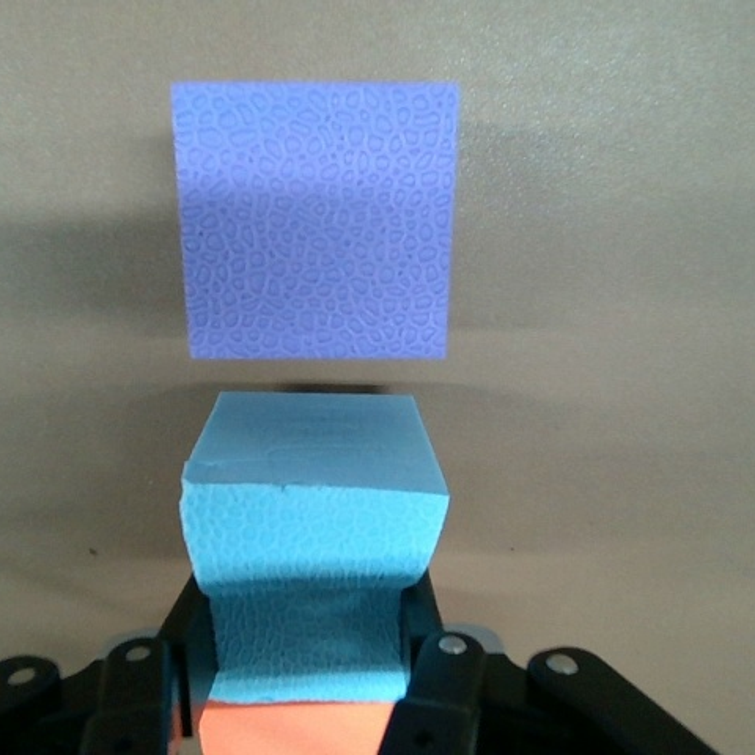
Prompt: 4.4 cm wide hole, the purple block at (312, 222) pass or not
Response: no

Prompt: How far is it from the purple block at (312, 222) over to the blue block at (309, 552)? Answer in centimetres.
Response: 7.6

Prompt: What's the camera's distance to the purple block at (312, 222)? Answer in centimetres.
Response: 13.1

